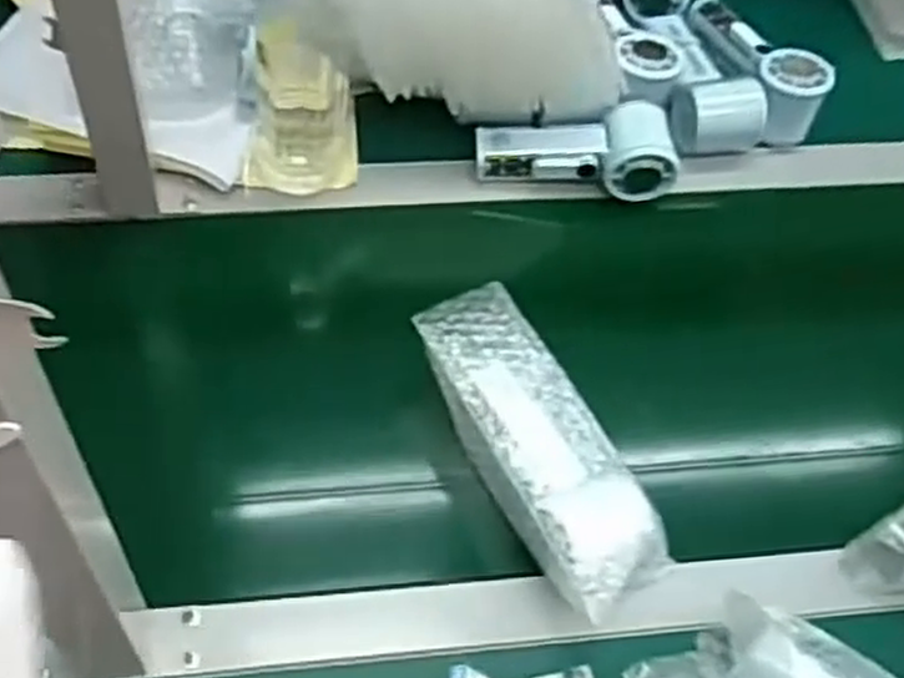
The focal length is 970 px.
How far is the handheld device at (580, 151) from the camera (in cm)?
76.1
